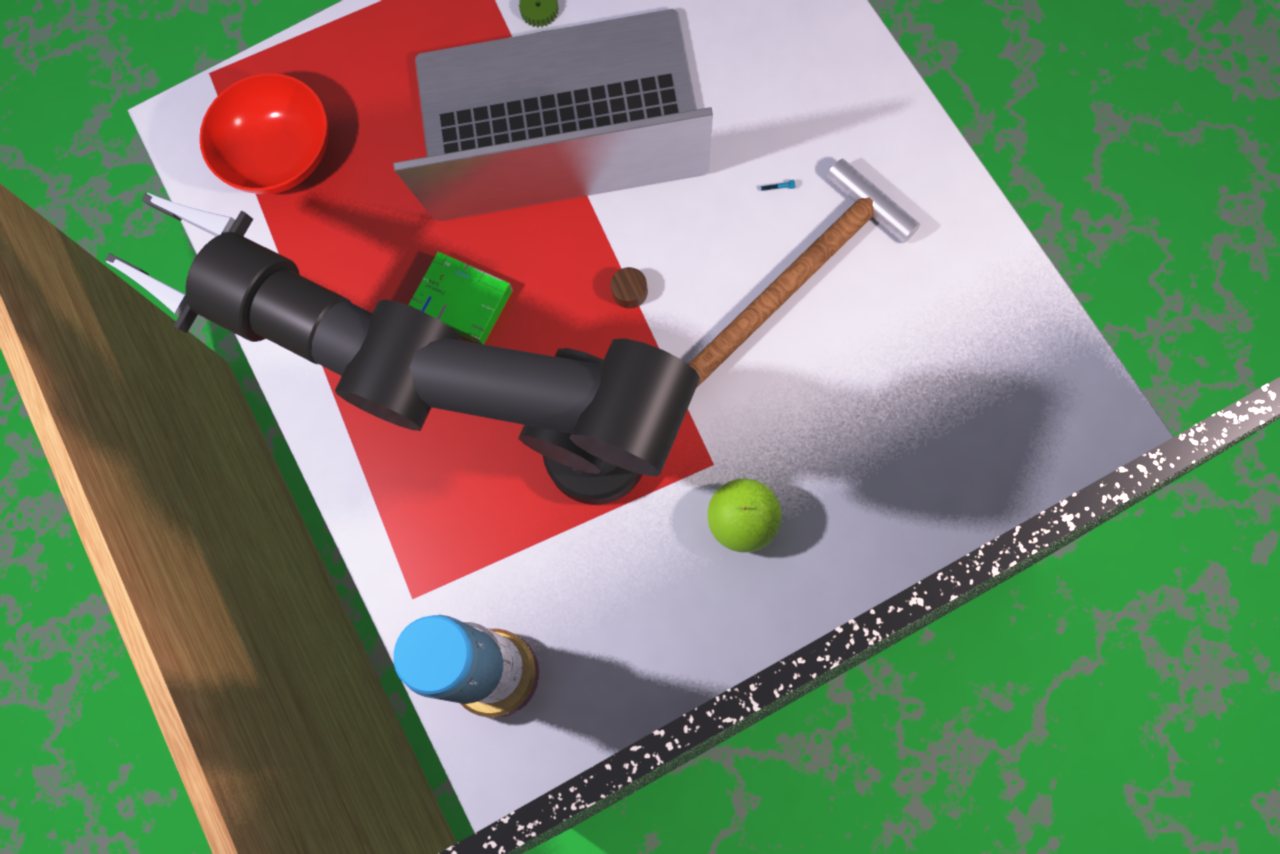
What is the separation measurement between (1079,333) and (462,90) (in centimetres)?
72.1

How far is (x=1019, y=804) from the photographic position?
1820mm

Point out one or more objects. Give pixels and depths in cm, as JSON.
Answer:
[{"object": "gear", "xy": [538, 11], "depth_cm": 138.9}, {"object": "hammer", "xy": [810, 261], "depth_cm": 127.7}]

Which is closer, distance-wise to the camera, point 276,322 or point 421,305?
point 276,322

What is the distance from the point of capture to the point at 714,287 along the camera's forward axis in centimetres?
130.4

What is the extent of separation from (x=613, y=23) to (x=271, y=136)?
1.338 ft

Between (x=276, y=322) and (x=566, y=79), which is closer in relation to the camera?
(x=276, y=322)

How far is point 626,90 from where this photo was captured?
135.6 centimetres

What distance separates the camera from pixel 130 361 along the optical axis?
154.8cm

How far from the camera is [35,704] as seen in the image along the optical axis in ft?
6.41

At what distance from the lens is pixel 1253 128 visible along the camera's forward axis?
2.07 m

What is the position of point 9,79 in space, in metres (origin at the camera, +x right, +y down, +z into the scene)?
(-1.167, -0.643, 2.256)

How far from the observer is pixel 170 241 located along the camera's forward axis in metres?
2.15

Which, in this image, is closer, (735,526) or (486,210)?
(735,526)

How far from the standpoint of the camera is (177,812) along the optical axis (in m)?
1.90

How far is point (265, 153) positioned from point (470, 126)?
0.774 ft

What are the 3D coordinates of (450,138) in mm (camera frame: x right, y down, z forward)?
(-211, -321, 1355)

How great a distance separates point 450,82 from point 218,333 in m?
0.92
